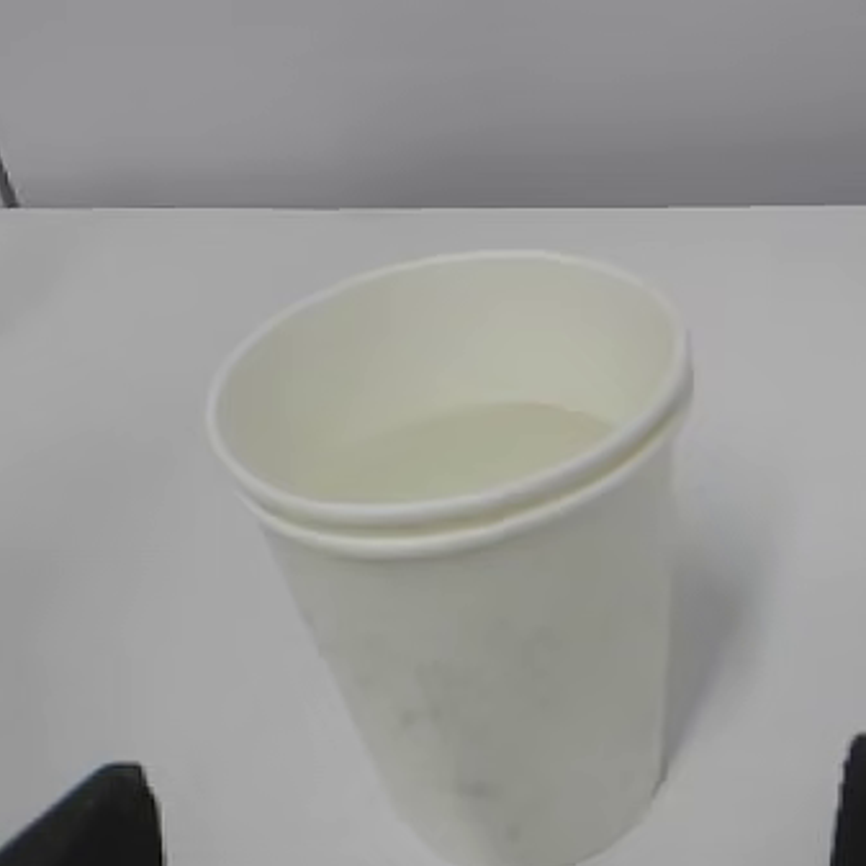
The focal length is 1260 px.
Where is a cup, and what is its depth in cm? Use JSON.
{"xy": [468, 553], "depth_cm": 16.9}
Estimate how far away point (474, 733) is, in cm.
19.6
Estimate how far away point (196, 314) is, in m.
0.43
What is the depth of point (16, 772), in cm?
26.7
